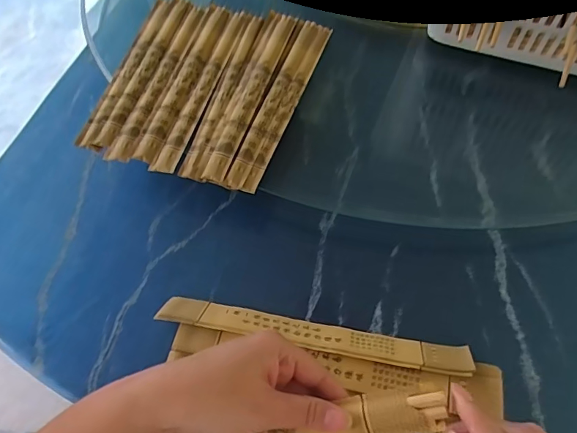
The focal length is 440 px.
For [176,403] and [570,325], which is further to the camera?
[570,325]

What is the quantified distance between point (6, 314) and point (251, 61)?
36.6 cm

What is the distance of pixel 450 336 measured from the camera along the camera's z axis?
1.254ft

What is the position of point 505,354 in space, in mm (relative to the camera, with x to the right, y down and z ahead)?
(184, 117, 373)

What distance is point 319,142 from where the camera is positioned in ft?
1.653

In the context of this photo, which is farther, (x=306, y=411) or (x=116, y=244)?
(x=116, y=244)

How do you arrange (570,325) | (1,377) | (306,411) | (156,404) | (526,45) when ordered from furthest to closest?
(1,377), (526,45), (570,325), (306,411), (156,404)

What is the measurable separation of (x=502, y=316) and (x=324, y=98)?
0.316 metres

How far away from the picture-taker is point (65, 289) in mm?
418

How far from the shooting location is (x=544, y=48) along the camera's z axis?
0.481 m

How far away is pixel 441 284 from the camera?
1.342 feet

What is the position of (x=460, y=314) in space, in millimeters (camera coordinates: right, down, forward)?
(154, 87, 393)

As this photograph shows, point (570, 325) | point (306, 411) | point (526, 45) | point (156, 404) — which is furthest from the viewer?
point (526, 45)

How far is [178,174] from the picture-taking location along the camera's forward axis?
43.7cm

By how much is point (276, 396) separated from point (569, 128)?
0.491m

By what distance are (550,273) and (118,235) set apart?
41.7cm

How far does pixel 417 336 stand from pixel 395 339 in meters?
0.021

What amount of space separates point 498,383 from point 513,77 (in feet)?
1.224

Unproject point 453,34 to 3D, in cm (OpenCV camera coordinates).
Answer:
(19.1, -21.1, 50.8)

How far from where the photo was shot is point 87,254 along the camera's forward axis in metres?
0.433

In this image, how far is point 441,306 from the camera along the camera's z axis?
15.62 inches

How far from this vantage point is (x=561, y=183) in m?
0.565

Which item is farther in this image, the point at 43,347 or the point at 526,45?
the point at 526,45
